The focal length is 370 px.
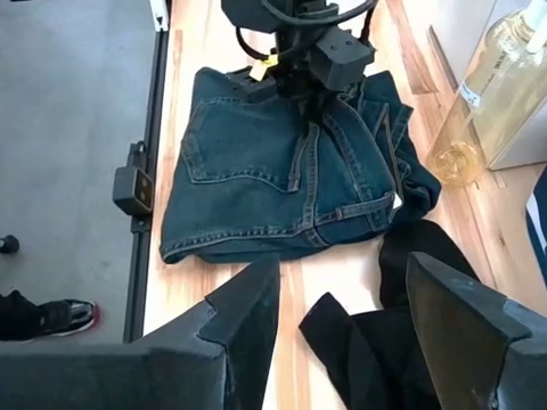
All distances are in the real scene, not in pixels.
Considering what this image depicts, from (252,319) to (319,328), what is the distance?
0.315 m

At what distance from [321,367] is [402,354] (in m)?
0.086

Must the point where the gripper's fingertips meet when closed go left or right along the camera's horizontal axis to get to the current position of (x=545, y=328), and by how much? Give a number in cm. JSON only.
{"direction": "right", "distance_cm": 2.5}

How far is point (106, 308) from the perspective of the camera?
133.8 centimetres

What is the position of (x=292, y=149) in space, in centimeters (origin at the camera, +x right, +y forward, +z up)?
(2.4, 44.4, 6.7)

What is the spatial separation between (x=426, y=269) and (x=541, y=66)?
1.020 feet

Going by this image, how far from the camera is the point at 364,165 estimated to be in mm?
401

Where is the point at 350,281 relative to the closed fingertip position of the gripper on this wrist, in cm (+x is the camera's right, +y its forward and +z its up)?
(7.0, 31.0, -7.0)

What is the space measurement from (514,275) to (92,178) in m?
1.579

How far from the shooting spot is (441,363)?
0.259 ft

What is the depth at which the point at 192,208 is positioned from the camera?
43.7 centimetres

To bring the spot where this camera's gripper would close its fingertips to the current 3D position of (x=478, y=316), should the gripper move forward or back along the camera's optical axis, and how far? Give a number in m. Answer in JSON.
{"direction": "back", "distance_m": 0.045}

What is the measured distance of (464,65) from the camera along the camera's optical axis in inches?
19.74

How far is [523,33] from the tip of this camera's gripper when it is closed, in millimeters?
294

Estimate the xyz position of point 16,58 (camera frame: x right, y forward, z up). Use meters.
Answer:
(-1.285, 1.948, 0.736)

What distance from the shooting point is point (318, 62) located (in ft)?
1.147

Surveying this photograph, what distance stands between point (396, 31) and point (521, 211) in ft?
1.180

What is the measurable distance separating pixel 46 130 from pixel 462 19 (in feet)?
5.834

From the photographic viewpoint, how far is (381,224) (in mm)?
383

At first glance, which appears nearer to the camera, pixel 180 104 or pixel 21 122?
pixel 180 104

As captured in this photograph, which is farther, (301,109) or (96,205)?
(96,205)

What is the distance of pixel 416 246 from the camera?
0.392 meters

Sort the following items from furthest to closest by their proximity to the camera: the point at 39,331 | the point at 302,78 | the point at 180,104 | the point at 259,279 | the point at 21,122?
the point at 21,122
the point at 39,331
the point at 180,104
the point at 302,78
the point at 259,279

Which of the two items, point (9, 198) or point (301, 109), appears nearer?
point (301, 109)

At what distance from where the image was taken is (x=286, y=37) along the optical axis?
0.350 meters

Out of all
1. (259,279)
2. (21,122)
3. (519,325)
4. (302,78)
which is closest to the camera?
(519,325)

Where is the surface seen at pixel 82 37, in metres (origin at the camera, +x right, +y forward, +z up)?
(-0.983, 1.979, 0.870)
